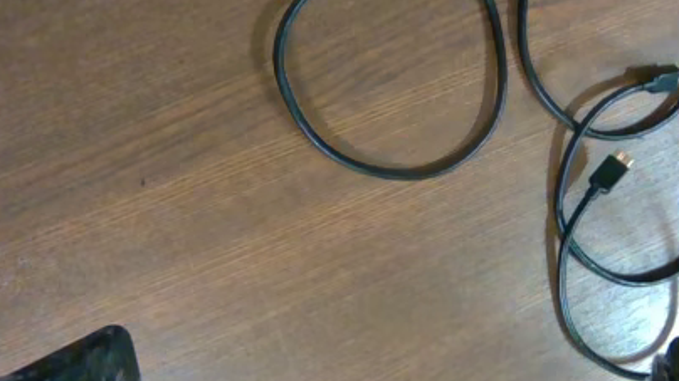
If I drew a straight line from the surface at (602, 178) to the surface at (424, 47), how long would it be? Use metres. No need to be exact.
About 0.14 metres, straight-line.
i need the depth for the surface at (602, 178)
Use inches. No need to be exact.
The depth is 13 inches.
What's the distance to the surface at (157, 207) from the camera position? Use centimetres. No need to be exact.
32 centimetres, roughly.
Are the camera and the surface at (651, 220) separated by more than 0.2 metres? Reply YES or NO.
YES
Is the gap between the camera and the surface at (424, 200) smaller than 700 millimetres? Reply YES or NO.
YES
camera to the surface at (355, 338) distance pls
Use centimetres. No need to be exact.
It's roughly 34 centimetres from the lens.
